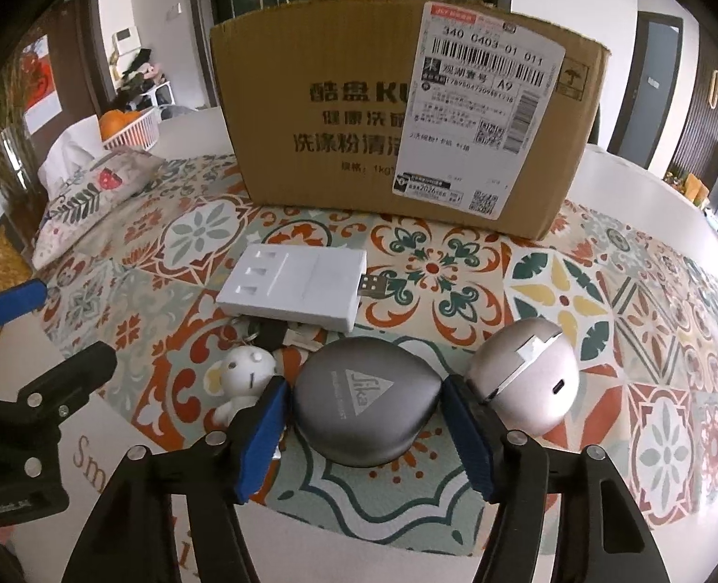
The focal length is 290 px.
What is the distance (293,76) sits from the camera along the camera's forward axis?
130 mm

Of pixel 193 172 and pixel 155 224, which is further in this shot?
pixel 193 172

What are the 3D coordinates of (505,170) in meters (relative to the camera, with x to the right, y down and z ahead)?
(0.086, -0.073, 0.147)

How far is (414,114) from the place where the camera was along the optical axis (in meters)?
0.137

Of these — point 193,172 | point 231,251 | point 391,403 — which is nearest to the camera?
point 391,403

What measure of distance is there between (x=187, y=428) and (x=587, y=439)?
205 millimetres

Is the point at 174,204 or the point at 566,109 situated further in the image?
the point at 174,204

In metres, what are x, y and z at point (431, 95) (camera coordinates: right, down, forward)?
(0.037, -0.105, 0.126)

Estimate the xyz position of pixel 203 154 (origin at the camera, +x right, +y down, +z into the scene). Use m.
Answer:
(-0.216, -0.193, 0.330)

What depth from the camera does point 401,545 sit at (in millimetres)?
83

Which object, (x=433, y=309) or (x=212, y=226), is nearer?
(x=433, y=309)

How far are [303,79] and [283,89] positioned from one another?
14 millimetres

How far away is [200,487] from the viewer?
0.052 metres

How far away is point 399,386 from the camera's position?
10.0cm

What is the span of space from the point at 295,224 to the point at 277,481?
0.168 metres

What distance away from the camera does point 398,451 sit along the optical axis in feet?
0.304

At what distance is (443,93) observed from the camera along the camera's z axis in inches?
4.82

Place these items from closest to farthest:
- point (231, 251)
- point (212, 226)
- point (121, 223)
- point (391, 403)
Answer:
point (391, 403), point (231, 251), point (212, 226), point (121, 223)

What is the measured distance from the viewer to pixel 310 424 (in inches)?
3.76

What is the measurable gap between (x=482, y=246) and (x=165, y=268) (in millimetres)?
233

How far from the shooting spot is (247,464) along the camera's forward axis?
65 mm

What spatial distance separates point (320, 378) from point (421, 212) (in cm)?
13.5

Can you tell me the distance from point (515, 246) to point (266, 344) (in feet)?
0.572
